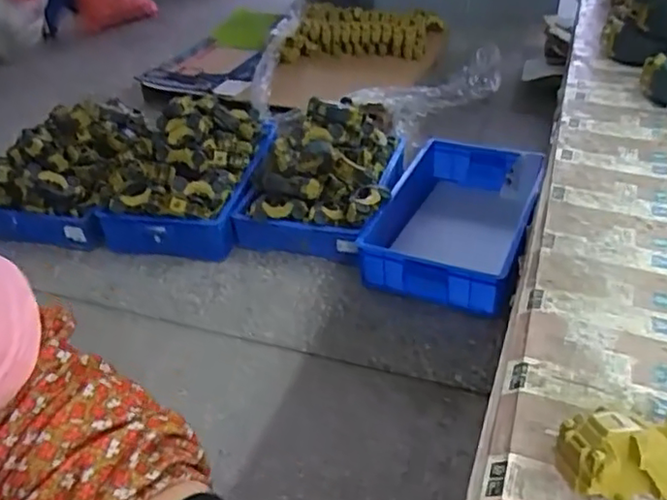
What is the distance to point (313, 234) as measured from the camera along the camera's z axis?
176.2 cm

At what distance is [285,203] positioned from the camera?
1.809m

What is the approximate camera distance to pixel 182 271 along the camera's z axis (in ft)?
5.887

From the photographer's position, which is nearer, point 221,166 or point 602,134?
point 602,134

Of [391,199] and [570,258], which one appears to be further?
[391,199]

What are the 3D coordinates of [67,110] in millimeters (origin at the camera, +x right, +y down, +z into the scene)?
(-876, -458, 2024)

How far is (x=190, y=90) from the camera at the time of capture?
273.3 cm

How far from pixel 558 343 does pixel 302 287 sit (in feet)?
4.068

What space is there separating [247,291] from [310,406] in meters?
0.472

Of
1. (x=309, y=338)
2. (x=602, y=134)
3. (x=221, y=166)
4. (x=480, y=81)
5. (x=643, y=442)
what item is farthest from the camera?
(x=480, y=81)

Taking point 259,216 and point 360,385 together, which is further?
point 259,216

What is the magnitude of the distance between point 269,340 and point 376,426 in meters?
0.380

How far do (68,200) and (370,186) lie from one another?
3.051 ft

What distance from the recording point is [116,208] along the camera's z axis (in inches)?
70.30

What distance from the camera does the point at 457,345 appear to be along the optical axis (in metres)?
1.468

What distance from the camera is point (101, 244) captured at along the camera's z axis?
189.3 centimetres

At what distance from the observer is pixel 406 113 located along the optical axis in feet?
8.165

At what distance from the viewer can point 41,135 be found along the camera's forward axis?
1.950 metres

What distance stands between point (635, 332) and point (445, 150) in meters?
1.586

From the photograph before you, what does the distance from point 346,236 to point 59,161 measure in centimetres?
97.2

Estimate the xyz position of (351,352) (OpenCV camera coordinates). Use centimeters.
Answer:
(4.3, 24.4, 147.2)

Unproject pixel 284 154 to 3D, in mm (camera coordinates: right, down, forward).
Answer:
(-146, -284, 1831)

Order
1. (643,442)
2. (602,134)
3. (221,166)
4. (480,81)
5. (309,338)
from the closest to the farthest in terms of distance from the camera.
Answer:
(643,442)
(602,134)
(309,338)
(221,166)
(480,81)
